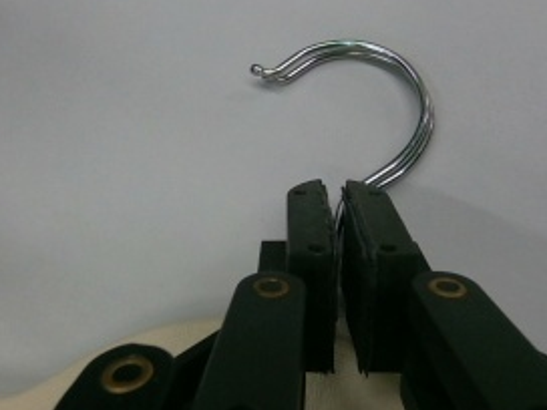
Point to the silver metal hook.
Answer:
(425,119)

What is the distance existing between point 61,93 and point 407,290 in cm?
13.7

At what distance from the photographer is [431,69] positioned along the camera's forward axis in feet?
0.400

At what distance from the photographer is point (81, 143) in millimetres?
143

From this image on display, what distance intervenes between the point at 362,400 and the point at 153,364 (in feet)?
0.145

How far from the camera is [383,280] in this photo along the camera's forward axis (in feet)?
0.222

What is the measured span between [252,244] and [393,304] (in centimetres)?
5.4

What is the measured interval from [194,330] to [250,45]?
0.090 metres

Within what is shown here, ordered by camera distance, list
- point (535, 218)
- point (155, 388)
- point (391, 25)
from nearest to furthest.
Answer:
1. point (155, 388)
2. point (535, 218)
3. point (391, 25)

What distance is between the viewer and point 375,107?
12.2 cm

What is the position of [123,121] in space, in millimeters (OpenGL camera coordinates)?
(-48, 27, -142)

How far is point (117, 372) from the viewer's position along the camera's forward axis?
55 mm

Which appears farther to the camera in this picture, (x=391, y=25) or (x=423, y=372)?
(x=391, y=25)

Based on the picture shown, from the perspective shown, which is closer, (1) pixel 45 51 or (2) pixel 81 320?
(2) pixel 81 320

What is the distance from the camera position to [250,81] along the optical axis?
0.445 feet

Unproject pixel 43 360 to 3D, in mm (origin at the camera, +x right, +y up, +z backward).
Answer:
(-61, -41, -120)

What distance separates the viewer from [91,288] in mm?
124

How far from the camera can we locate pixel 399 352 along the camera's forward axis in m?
0.071
